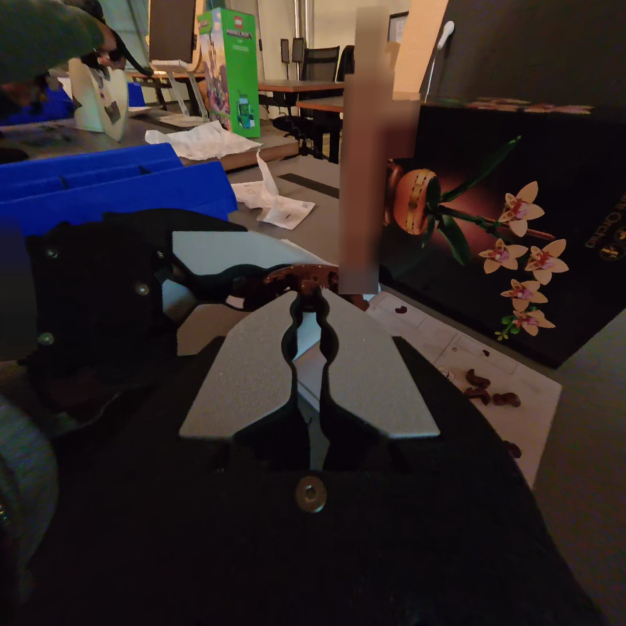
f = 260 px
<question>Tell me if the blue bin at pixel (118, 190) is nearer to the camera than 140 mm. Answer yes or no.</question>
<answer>no</answer>
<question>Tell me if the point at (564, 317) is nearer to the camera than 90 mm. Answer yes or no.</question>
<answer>no</answer>
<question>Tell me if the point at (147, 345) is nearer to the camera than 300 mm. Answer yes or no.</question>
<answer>yes</answer>
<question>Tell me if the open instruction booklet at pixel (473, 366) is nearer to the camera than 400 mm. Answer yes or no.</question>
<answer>yes</answer>
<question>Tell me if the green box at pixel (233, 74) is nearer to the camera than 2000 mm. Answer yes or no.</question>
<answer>yes</answer>
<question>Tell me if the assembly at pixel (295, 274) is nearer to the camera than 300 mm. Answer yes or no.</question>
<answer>yes</answer>
